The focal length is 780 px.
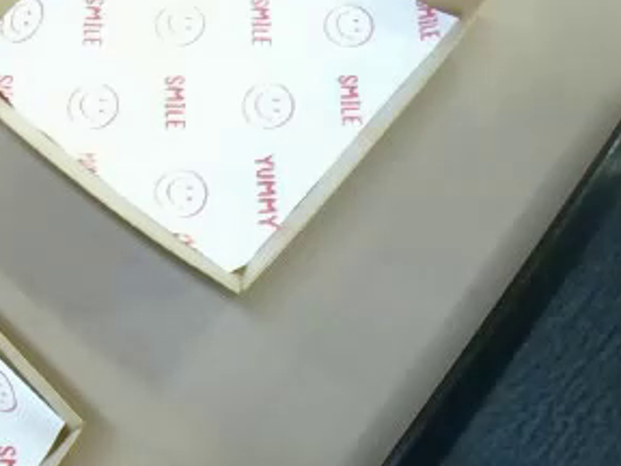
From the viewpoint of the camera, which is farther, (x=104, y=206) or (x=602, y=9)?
(x=602, y=9)

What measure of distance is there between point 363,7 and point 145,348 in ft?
0.481

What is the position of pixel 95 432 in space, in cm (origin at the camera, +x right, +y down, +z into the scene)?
(-7.0, 6.3, 24.2)

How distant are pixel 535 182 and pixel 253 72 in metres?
0.109

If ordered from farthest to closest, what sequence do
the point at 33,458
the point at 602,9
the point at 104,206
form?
the point at 602,9 > the point at 104,206 > the point at 33,458

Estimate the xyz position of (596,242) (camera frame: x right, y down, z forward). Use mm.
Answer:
(101, 2, 265)

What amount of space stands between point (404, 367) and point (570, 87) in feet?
0.415

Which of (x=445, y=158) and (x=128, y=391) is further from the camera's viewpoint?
(x=445, y=158)

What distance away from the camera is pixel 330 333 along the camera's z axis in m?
0.255

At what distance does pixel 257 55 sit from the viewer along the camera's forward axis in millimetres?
279

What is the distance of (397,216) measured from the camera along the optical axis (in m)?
0.267

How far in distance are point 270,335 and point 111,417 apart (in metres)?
0.059

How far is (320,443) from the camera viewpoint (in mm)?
245

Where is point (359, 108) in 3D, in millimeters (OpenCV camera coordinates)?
(17, -44, 275)

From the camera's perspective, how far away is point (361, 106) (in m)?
0.275

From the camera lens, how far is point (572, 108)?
28.4 cm

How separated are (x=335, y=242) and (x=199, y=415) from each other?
2.87 inches

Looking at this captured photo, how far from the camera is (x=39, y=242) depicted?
25.7cm

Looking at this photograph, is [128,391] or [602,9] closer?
[128,391]

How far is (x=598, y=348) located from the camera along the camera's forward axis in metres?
0.254

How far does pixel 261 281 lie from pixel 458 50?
114mm

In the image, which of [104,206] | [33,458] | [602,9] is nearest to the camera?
[33,458]

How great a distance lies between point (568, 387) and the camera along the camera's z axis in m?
0.250
